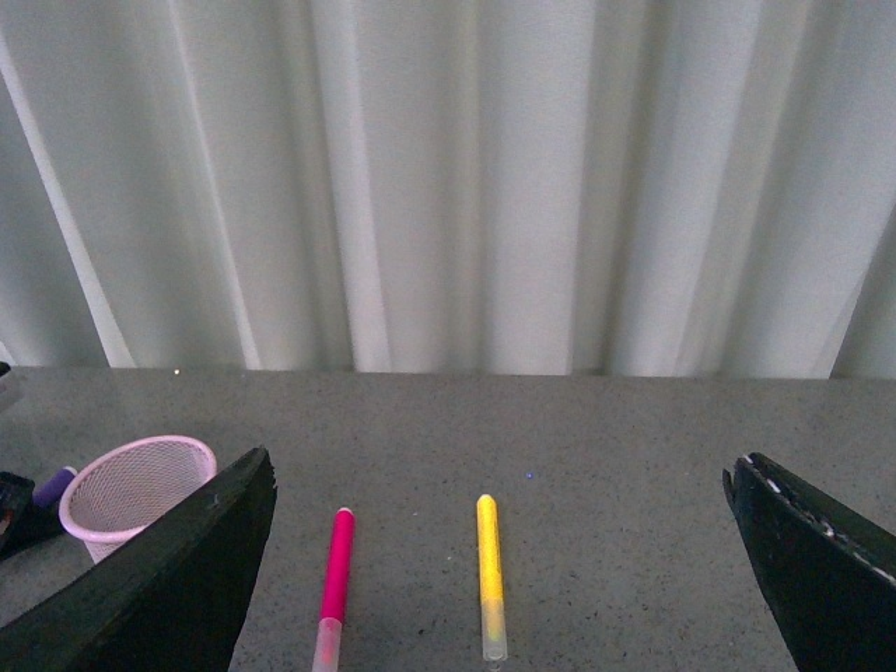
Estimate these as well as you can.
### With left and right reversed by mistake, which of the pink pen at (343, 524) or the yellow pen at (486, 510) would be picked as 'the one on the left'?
the yellow pen

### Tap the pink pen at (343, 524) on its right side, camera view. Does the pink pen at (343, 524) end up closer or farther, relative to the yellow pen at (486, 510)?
farther

